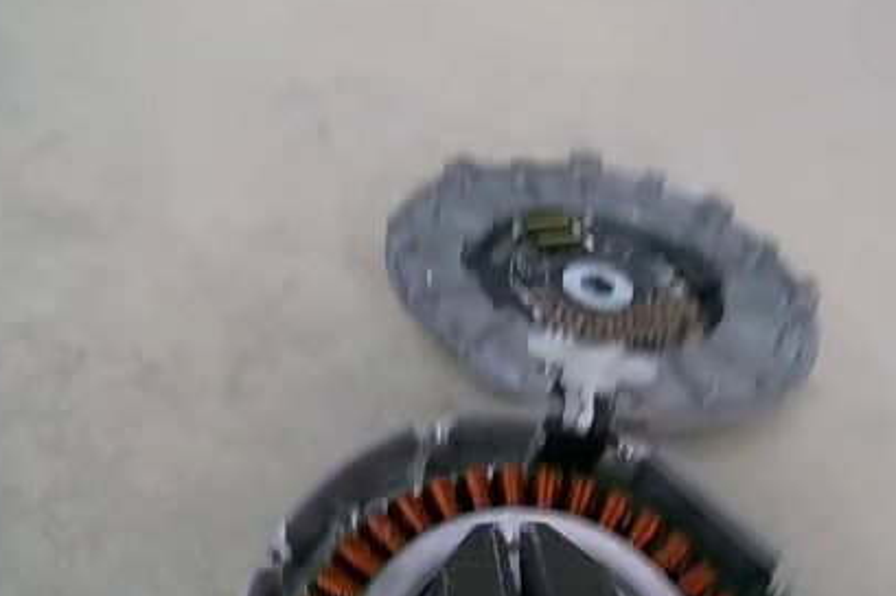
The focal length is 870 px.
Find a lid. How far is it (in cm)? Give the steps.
Location: (601, 296)
Endpoints: (389, 240), (816, 337)
Size in the image = sqrt((816 - 389)^2 + (337 - 240)^2) = 438 px
Actual size ≈ 8.5 cm
Distance from the camera = focal length * actual size / size in the image = 870 * 8.5 / 438 = 16.9 cm
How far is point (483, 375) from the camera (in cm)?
15.7
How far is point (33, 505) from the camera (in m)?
0.138
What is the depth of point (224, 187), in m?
0.189
